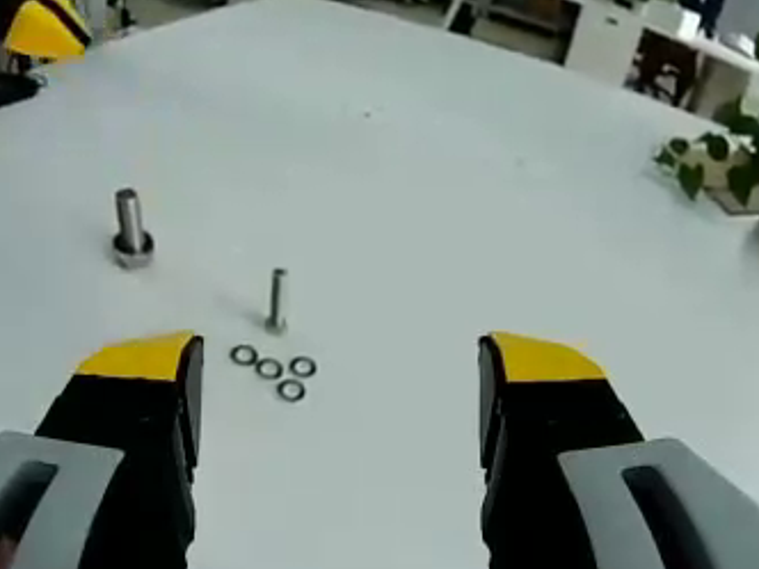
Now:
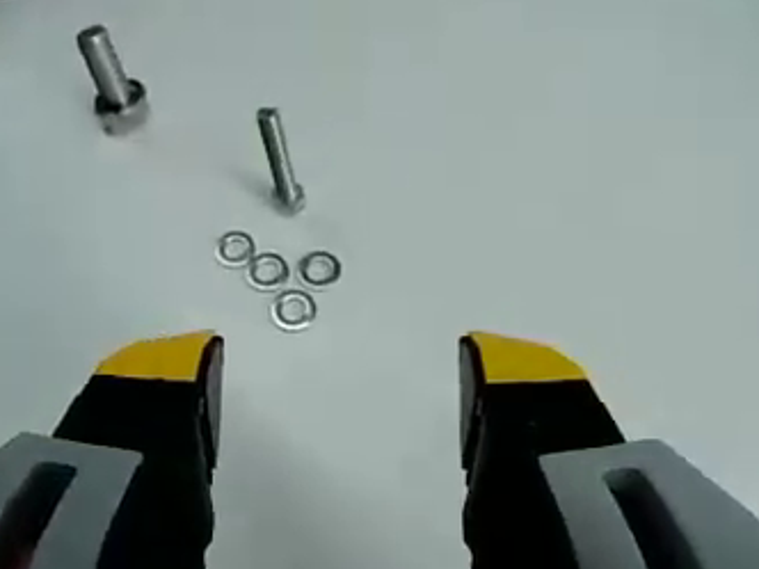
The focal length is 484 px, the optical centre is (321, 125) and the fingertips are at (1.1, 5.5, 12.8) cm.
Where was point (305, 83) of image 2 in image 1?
[277, 231]
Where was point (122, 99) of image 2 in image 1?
[137, 246]
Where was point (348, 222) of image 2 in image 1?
[327, 339]
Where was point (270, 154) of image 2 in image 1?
[274, 298]
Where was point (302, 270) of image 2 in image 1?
[294, 370]
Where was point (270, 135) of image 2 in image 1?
[278, 287]
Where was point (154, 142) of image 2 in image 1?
[161, 278]
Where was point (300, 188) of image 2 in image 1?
[284, 319]
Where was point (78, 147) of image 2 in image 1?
[96, 279]
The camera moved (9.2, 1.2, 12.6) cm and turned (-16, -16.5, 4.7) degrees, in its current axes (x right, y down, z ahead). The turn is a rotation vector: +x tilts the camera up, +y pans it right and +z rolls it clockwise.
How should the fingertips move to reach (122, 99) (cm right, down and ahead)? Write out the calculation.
In image 1: (137, 246)
Lens distortion: significant, but it mostly cancels in the depth
With the camera's turn undone = (137, 246) rotated by (16, 16.5, -4.7) degrees = (292, 112)
Shift in x = 292 - 122 = 170 px
Pixels from centre = 292 - 321 = -29 px
Depth = (focal length * move right - pixels from centre * move ahead) / shift = (484 * 9.2 - (-29) * 12.6) / 170 = (4452.8 - (-365.4)) / 170 = 4818.2 / 170 = 28.3 cm
Right of the camera ~ -12.5 cm
Down from the camera ~ -1.6 cm
Offset = (right, down, depth) - fingertips = (-12.5, -1.6, 28.3) - (1.1, 5.5, 12.8) = (-13.6, -7.1, 15.5) cm
Between the fingers? no
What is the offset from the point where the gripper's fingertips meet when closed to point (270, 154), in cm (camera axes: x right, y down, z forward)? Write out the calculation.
In image 1: (274, 298)
Lens distortion: small
With the camera's turn undone = (274, 298) rotated by (16, 16.5, -4.7) degrees = (423, 154)
Shift in x = 423 - 270 = 153 px
Pixels from centre = 423 - 321 = 102 px
Depth = (focal length * move right - pixels from centre * move ahead) / shift = (484 * 9.2 - 102 * 12.6) / 153 = (4452.8 - 1285.2) / 153 = 3167.6 / 153 = 20.7 cm
Right of the camera = (x - centre x) * depth / focal length = (270 - 321) * 20.7 / 484 = -2.2 cm
Down from the camera = (y - centre y) * depth / focal length = (154 - 125) * 20.7 / 484 = 1.2 cm
Offset = (right, down, depth) - fingertips = (-2.2, 1.2, 20.7) - (1.1, 5.5, 12.8) = (-3.3, -4.3, 7.9) cm
Between the fingers? no
